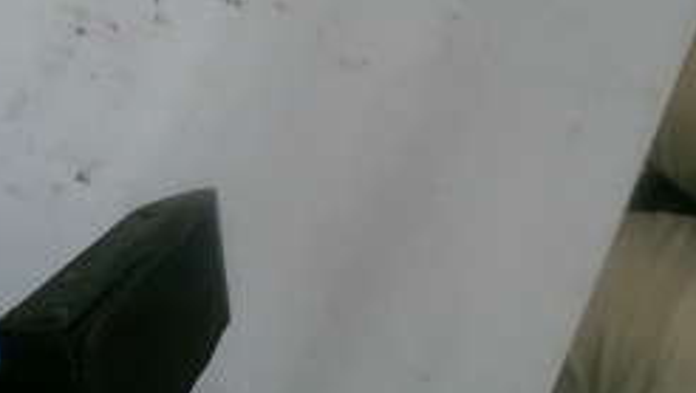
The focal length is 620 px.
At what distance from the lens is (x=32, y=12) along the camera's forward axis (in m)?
0.333

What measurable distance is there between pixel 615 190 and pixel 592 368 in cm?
16.3

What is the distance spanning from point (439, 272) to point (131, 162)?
16.4cm

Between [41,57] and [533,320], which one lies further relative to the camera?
[41,57]

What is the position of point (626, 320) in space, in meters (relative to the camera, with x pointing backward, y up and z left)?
(-0.388, -0.082, -0.184)

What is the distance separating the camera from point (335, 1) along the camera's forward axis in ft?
1.049

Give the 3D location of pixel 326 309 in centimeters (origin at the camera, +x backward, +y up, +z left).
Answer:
(-30.5, -5.5, 0.9)

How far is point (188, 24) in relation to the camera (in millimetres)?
325

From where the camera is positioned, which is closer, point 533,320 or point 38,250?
point 533,320

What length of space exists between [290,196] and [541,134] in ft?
0.430

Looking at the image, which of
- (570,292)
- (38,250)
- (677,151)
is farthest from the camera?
(677,151)

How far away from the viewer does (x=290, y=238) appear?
0.310 m

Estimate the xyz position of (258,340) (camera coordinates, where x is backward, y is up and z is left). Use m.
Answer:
(-0.307, -0.070, 0.042)

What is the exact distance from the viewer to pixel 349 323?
0.304m

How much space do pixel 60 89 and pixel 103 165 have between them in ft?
0.151

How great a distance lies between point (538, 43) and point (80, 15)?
237mm

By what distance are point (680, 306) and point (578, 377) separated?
8.5 centimetres

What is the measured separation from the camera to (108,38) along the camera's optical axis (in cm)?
32.8

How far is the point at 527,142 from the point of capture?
30.4cm

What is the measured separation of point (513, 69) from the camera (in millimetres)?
308

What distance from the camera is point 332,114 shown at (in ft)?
1.031

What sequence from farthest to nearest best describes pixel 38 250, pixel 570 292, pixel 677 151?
pixel 677 151
pixel 38 250
pixel 570 292

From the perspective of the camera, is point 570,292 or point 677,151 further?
point 677,151
